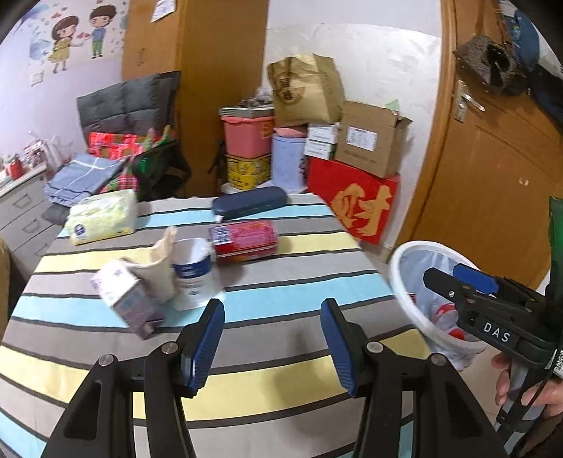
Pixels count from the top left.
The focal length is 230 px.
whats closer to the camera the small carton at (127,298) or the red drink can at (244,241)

small carton

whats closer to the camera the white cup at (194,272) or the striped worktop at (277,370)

striped worktop

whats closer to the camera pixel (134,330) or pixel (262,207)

pixel (134,330)

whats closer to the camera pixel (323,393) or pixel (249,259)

pixel (323,393)

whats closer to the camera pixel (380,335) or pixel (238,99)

pixel (380,335)

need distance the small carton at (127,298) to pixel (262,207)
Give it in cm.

29.1

